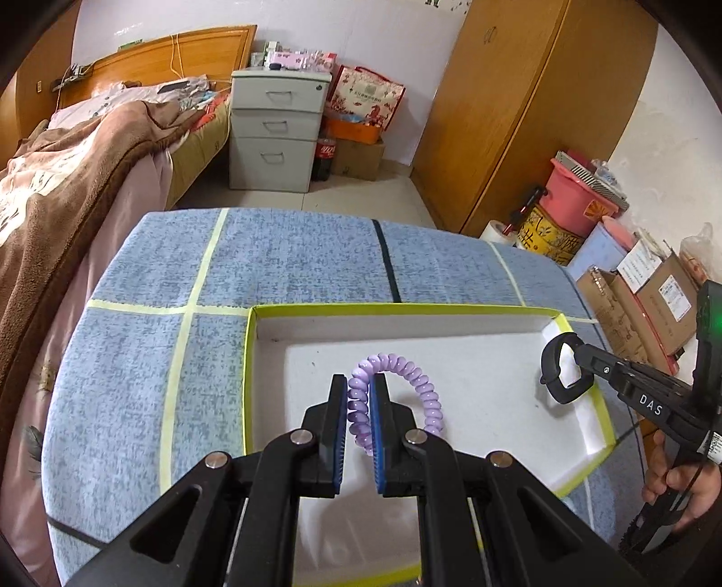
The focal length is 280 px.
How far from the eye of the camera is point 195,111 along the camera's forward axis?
2.369 ft

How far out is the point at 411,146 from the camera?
146.8cm

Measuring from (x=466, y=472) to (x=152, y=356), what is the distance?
17.8 centimetres

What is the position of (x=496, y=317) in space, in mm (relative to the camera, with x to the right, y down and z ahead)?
(112, 5, 203)

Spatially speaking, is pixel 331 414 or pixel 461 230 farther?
pixel 461 230

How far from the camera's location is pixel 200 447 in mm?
119

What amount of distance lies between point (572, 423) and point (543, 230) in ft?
3.013

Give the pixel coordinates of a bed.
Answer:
[67,180]

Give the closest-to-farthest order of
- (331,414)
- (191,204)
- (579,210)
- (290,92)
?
(331,414), (579,210), (290,92), (191,204)

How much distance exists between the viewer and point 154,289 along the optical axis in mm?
169

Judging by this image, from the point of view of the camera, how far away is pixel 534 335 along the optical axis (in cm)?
23.5

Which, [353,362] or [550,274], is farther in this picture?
[550,274]

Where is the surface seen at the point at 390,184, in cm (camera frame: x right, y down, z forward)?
(19.2, -72.4, 147.4)

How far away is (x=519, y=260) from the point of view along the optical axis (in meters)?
0.313

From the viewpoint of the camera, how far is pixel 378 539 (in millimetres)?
110

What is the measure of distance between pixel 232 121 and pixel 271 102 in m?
0.178

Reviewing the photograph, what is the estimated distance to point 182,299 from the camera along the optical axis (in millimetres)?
171

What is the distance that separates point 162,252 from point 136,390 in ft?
0.403
